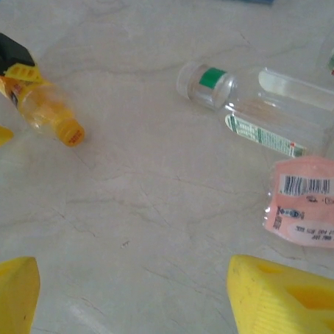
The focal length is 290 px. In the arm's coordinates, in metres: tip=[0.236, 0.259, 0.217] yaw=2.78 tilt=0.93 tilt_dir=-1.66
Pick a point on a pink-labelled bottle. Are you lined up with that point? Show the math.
Pink-labelled bottle: pixel (318, 213)
Spot straight below the gripper: (208, 284)
Offset right in the image ~ 0.088 m
Offset up in the image ~ 0.043 m
Image right, in the arm's axes = (cos(yaw), sin(yaw)) = (cos(2.78), sin(2.78)) = (-0.935, 0.354)
Image up, in the arm's axes = (-sin(yaw), cos(yaw)) = (-0.354, -0.935)
Move = offset right * image right + offset up * image up = 0.088 * (-0.935, 0.354) + 0.043 * (-0.354, -0.935) = (-0.098, -0.009) m
Target = tip + move = (0.236, 0.259) + (-0.098, -0.009) = (0.138, 0.250) m
Distance to move = sqrt((-0.098)**2 + (-0.009)**2) = 0.098 m
Lined up (within 0.02 m)? 0.098 >= 0.02, so no
